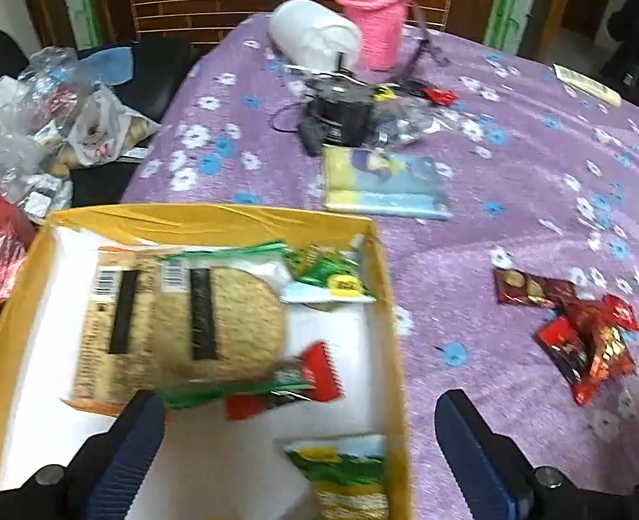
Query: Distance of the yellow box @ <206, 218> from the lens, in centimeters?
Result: 25 cm.
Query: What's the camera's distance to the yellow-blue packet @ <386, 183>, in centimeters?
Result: 34 cm.
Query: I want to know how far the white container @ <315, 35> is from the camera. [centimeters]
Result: 39 cm.
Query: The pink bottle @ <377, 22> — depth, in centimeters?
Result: 42 cm.
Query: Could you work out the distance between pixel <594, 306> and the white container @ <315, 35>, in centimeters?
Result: 38 cm.
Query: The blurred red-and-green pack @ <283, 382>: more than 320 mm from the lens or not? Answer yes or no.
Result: No.
